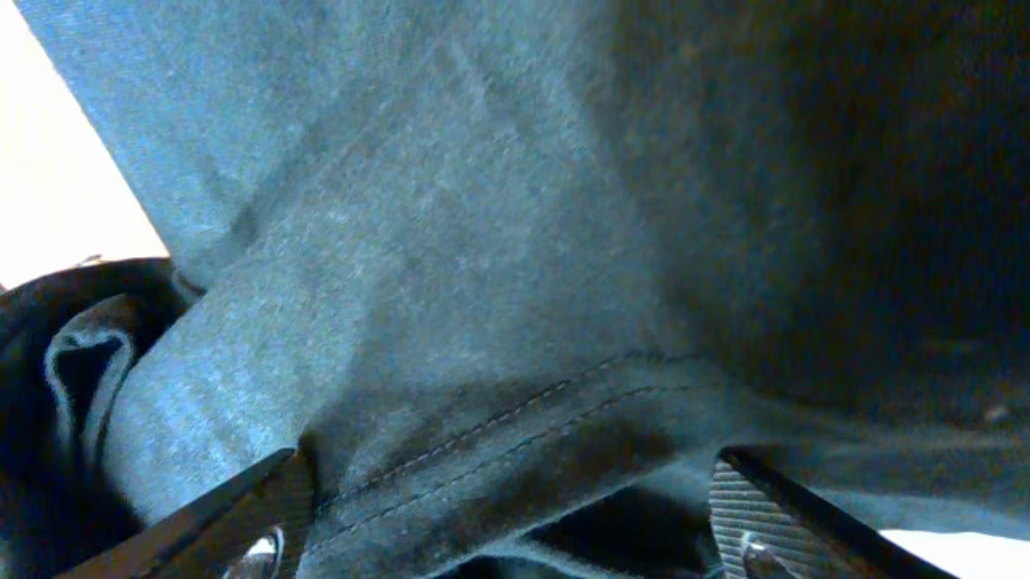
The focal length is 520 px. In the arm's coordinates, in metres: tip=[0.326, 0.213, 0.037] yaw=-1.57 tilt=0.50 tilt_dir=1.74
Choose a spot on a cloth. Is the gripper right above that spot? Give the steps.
Cloth: at (591, 240)
Going straight down, the gripper lands at: (509, 478)
Offset right in the picture: about 0.008 m
Offset up in the picture: about 0.044 m
Picture right, in the arm's axes = (cos(yaw), sin(yaw)) = (cos(-1.57), sin(-1.57)) = (0.001, -1.000)
Picture up, in the arm's axes = (-sin(yaw), cos(yaw)) = (1.000, 0.001)
Move = offset right * picture right + offset up * picture up = 0.008 * (0.001, -1.000) + 0.044 * (1.000, 0.001) = (0.044, -0.008) m
Target = tip + move = (0.326, 0.213) + (0.044, -0.008) = (0.370, 0.205) m
Distance to move = sqrt(0.044^2 + (-0.008)^2) = 0.045 m
Lined up (within 0.02 m)? 0.045 >= 0.02, so no
